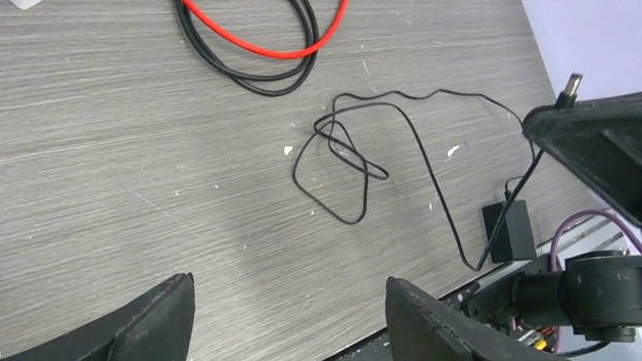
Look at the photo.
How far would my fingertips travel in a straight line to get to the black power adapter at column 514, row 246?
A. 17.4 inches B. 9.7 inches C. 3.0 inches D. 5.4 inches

A

